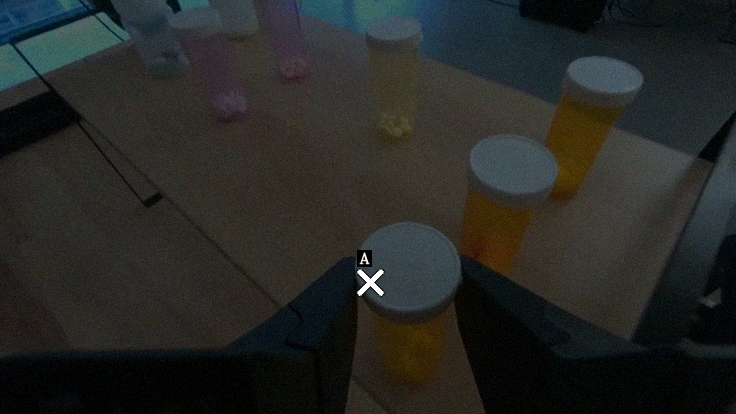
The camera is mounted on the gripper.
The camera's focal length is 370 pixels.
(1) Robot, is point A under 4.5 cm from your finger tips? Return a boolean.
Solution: True
